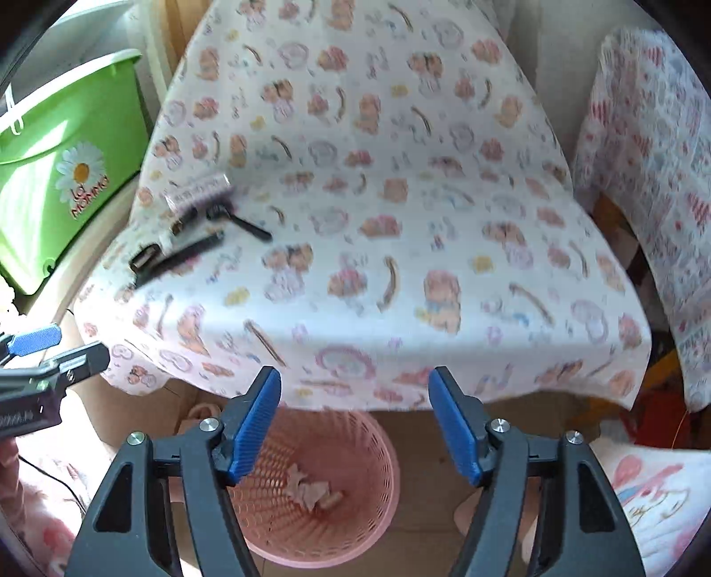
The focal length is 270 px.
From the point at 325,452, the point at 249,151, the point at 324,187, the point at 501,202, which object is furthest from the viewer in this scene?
the point at 325,452

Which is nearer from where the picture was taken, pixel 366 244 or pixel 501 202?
pixel 366 244

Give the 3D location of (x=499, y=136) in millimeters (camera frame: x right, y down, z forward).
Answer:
(178, -201, 259)

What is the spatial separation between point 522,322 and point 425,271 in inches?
2.79

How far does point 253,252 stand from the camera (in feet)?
0.660

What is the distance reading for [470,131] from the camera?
0.860 feet

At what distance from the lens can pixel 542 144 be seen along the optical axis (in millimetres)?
239

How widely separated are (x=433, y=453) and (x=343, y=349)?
1.426 feet

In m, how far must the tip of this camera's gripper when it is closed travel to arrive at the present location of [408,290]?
0.062

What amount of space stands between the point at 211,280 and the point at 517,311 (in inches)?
8.40

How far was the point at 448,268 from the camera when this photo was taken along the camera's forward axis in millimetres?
173

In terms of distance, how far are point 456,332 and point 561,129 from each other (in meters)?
0.480

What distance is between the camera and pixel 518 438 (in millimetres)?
63

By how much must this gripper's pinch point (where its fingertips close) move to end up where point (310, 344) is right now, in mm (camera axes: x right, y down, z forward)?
(-26, -11, 20)

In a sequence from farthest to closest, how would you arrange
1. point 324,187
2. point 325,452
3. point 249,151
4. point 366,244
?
point 325,452 → point 249,151 → point 324,187 → point 366,244

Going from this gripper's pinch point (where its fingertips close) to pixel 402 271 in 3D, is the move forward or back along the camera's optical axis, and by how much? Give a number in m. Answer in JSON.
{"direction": "forward", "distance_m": 0.045}

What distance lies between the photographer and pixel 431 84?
225mm

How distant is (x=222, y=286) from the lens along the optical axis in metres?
0.181

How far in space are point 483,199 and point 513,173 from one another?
0.097m

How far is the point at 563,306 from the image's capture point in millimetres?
143

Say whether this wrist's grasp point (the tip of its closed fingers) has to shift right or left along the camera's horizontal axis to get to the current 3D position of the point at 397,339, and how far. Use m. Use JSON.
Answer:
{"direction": "right", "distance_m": 0.021}

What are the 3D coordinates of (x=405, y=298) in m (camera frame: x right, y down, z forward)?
(0.030, 0.000, 0.160)

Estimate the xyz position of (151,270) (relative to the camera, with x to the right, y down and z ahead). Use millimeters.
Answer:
(-186, -26, 197)

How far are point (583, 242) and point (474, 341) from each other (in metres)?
0.168

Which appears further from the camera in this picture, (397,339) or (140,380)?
(140,380)

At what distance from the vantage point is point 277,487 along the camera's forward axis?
397 millimetres

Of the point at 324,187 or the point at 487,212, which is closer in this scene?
the point at 487,212
